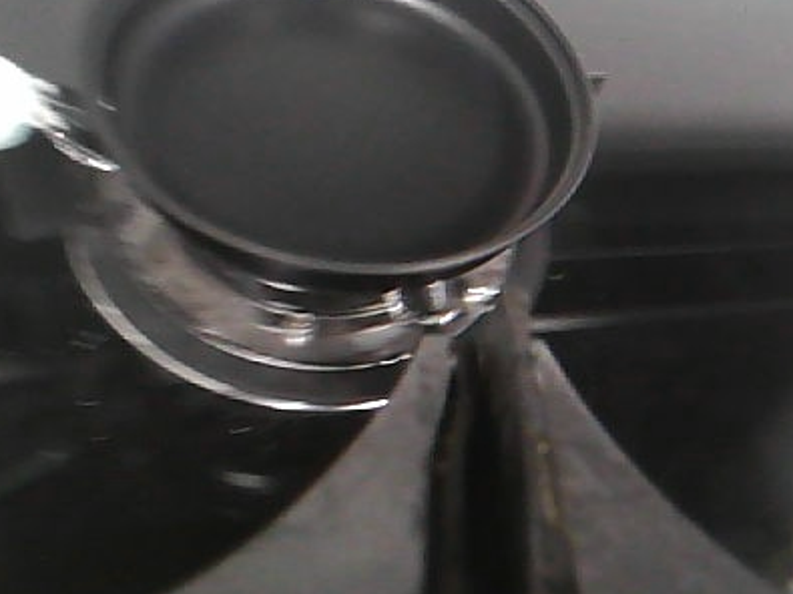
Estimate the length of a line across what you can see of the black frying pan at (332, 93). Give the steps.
True span ≈ 15.6 cm
Opposite edges: (91, 77), (592, 115)
Span in pixels = √((592 - 91)² + (115 - 77)²) = 502 px
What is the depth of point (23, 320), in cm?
33.1
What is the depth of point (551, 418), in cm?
9.5
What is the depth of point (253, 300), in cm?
33.9
